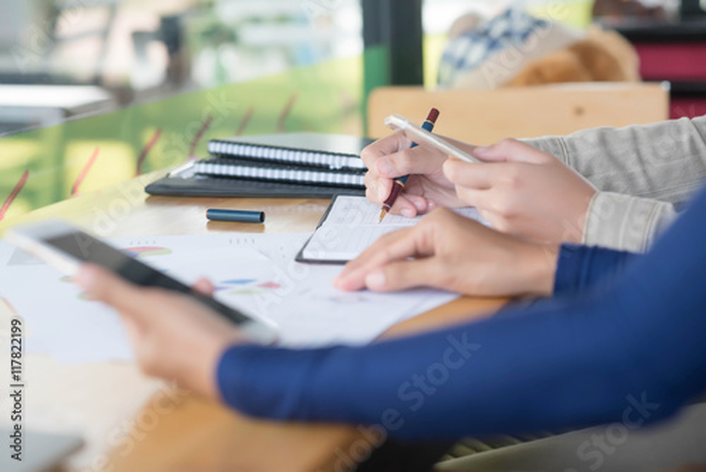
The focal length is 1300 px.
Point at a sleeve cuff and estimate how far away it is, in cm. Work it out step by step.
Location: (626, 222)
Endpoints: (585, 225), (675, 216)
Span in pixels = sqrt((675 - 585)**2 + (225 - 216)**2) = 90 px
Real span ~ 7.2 cm
Distance = focal length * real span / span in pixels = 1300 * 7.2 / 90 = 104.0 cm
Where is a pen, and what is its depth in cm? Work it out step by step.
Location: (404, 178)
Endpoints: (379, 222), (435, 109)
Span in pixels = sqrt((435 - 379)**2 + (222 - 109)**2) = 126 px
Real span ~ 11.8 cm
Distance = focal length * real span / span in pixels = 1300 * 11.8 / 126 = 121.7 cm
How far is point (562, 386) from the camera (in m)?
0.826
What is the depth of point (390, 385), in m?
0.824
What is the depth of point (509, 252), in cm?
99.4
